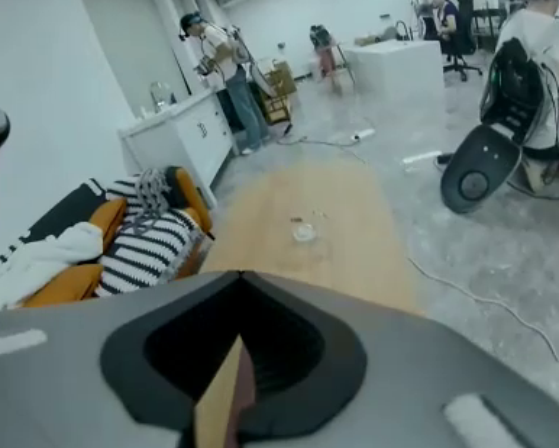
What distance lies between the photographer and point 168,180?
919 mm

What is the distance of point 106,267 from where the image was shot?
74.1cm

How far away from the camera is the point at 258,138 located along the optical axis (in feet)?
6.946

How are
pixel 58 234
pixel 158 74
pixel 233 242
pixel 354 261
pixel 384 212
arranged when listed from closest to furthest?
pixel 354 261 < pixel 384 212 < pixel 233 242 < pixel 58 234 < pixel 158 74

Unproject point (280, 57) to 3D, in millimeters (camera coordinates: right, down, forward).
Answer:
(134, -3669, 3996)

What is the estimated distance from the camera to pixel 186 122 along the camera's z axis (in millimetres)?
1299

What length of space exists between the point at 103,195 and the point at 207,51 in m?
1.504

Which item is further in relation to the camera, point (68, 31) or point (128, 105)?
point (128, 105)

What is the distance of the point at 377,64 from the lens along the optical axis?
6.619ft

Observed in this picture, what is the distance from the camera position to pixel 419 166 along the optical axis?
4.230ft

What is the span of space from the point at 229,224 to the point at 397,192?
0.984 meters

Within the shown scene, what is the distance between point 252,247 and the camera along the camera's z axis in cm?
59.5

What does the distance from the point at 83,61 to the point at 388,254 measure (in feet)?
6.231

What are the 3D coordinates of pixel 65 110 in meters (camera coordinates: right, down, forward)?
(-1.235, -0.580, 0.790)

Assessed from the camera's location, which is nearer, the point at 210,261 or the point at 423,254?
the point at 210,261

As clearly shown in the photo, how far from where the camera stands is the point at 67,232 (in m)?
0.723

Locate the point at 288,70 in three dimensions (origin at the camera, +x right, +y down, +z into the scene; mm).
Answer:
(265, -2823, 3454)

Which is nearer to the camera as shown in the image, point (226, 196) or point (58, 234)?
point (58, 234)

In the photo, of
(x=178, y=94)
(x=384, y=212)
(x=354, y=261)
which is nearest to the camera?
(x=354, y=261)

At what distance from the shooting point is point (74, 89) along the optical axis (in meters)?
0.815

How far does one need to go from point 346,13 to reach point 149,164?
16.580 feet

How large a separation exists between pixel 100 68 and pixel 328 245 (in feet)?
5.937

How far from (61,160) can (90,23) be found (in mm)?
1120
